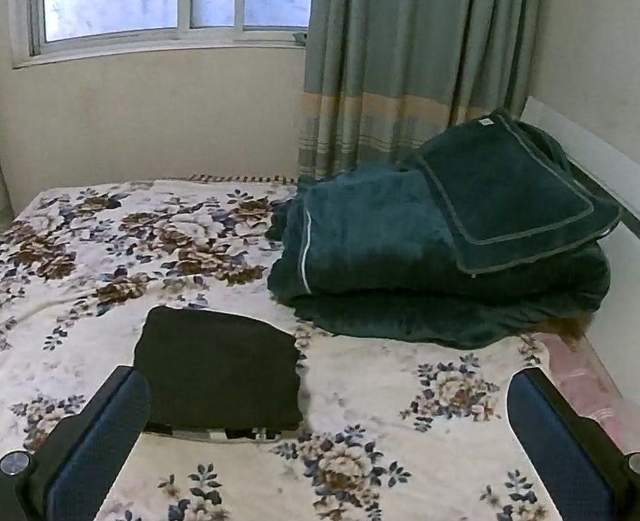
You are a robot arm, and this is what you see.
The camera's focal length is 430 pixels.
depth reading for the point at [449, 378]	86.8 cm.
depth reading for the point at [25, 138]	154.8 cm.
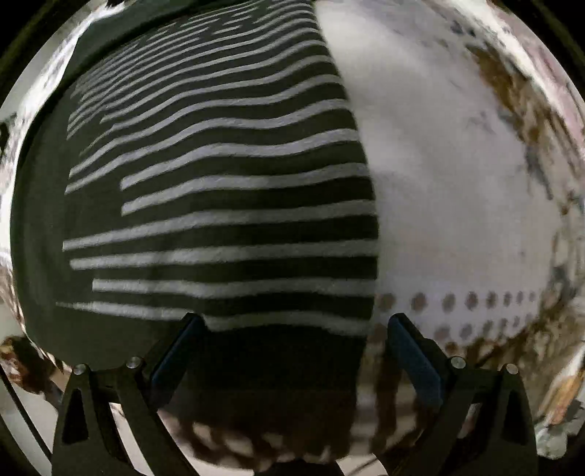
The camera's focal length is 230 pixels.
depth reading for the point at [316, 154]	9.3 cm.
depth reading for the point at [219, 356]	9.3 cm.
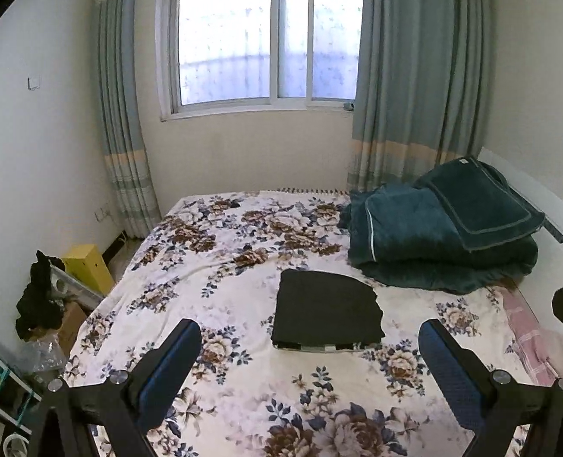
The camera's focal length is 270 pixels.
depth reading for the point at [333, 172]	163.4 cm.
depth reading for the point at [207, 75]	155.8 cm.
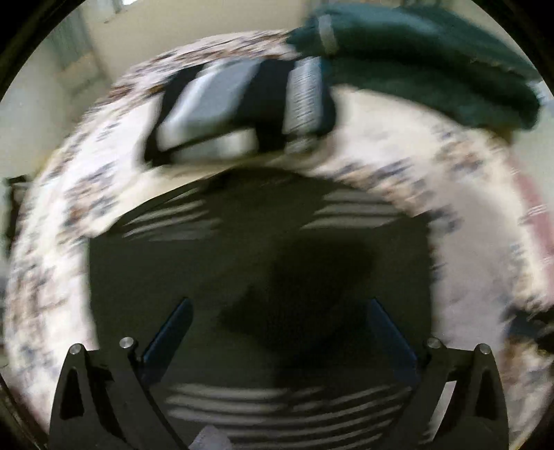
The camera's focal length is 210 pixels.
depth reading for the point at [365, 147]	30.5 cm.
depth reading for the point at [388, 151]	30.1 cm.
